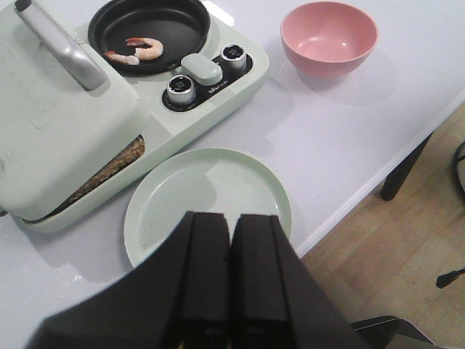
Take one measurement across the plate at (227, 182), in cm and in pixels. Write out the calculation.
Physical span ≈ 17.9 cm
Opposite edges: (125, 215), (282, 186)
Apparent span = √((282 − 125)² + (215 − 186)²) = 160 px
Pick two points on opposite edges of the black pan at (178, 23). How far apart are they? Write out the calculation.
Physical span ≈ 15.8 cm
Opposite edges: (89, 37), (205, 37)
Apparent span = 205 − 89 = 116 px
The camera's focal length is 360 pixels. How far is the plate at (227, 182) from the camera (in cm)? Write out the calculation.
Distance from the camera = focal length × physical span ÷ apparent span = 360 × 17.9 ÷ 160 = 40.3 cm
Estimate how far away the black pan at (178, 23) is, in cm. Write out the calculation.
Distance from the camera = focal length × physical span ÷ apparent span = 360 × 15.8 ÷ 116 = 49.0 cm
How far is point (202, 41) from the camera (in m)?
0.477
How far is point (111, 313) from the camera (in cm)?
6.5
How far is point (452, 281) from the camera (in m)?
1.132
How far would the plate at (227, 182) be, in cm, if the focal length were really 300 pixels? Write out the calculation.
Distance from the camera = focal length × physical span ÷ apparent span = 300 × 17.9 ÷ 160 = 33.6 cm
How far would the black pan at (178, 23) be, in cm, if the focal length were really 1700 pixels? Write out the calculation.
Distance from the camera = focal length × physical span ÷ apparent span = 1700 × 15.8 ÷ 116 = 231.6 cm
